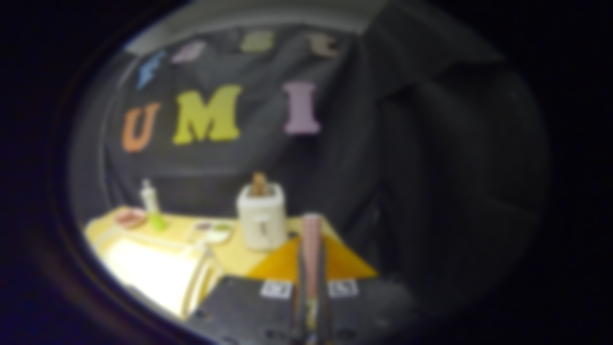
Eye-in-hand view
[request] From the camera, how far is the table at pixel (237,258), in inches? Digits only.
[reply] 13.4
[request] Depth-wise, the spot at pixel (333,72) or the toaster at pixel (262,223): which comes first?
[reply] toaster at pixel (262,223)
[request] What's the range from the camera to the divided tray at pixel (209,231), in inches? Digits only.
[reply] 17.7
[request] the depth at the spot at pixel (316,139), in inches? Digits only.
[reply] 29.1
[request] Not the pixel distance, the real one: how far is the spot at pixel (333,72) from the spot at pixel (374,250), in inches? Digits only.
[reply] 46.4
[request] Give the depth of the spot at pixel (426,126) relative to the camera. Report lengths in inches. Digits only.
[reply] 18.0
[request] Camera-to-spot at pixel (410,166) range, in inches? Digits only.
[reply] 22.4
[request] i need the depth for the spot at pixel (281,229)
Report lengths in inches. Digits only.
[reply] 15.1
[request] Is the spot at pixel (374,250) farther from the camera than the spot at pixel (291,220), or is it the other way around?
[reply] spot at pixel (374,250)
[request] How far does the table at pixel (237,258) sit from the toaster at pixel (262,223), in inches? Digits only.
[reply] 5.6
